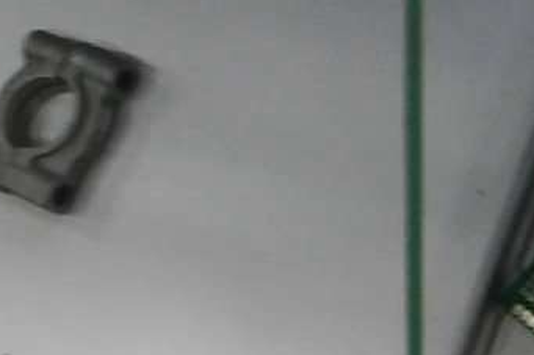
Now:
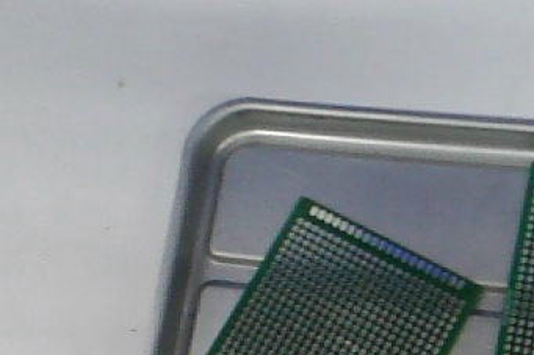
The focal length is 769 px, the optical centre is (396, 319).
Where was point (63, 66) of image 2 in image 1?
out of view
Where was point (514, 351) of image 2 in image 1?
out of view
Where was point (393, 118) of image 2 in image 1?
out of view
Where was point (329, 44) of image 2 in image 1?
out of view
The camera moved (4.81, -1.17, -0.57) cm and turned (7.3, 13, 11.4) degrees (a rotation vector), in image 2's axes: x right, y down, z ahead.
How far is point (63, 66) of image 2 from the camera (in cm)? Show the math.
In image 1: out of view, so can't triangulate
Estimated depth ≈ 25.3 cm
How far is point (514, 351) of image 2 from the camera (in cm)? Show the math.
In image 1: out of view, so can't triangulate
Estimated depth ≈ 21.3 cm
